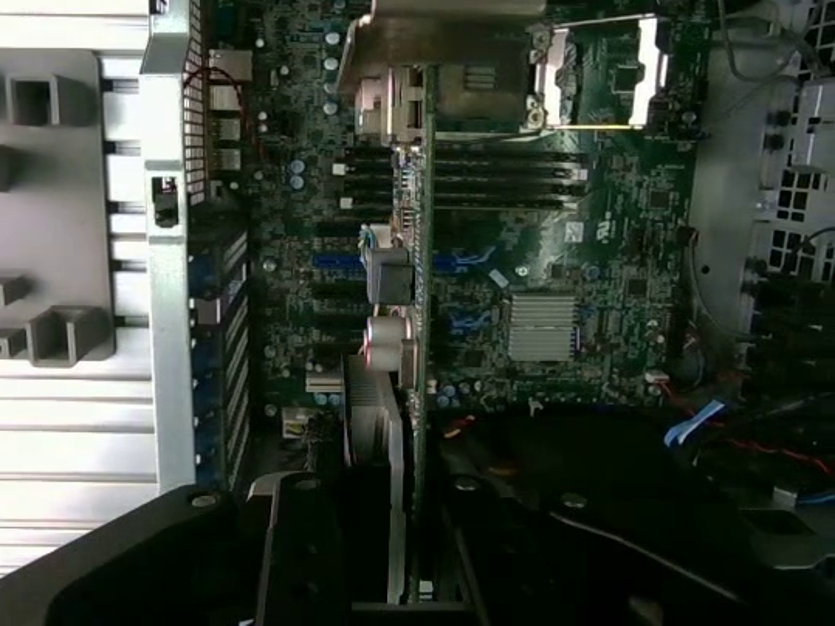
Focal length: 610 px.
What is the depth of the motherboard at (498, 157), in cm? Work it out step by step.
Actual size ~ 30.3 cm
Opposite edges: (222, 177), (698, 143)
Apparent size = sqrt((698 - 222)**2 + (177 - 143)**2) = 477 px
Depth = focal length * actual size / apparent size = 610 * 30.3 / 477 = 38.7 cm
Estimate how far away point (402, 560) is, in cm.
11.5
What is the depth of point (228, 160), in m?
0.369
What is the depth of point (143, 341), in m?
0.427
